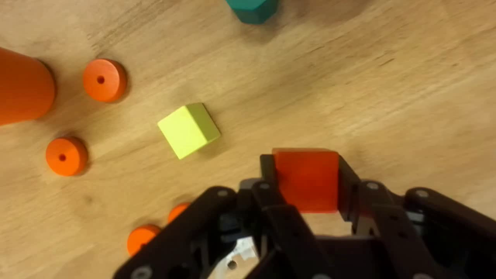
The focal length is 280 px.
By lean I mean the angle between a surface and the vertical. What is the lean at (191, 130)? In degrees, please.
89 deg
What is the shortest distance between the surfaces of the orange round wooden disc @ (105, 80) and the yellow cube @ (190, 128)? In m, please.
0.050 meters
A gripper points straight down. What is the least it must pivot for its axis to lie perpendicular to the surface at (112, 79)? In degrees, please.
1 deg
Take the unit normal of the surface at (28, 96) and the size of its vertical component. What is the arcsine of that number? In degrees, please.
9 deg
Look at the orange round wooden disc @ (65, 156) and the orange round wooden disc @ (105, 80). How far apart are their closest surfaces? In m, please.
0.044 meters
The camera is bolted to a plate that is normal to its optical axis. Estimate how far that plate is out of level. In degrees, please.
12 deg
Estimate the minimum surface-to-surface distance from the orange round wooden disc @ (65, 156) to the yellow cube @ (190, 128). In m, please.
0.090 meters
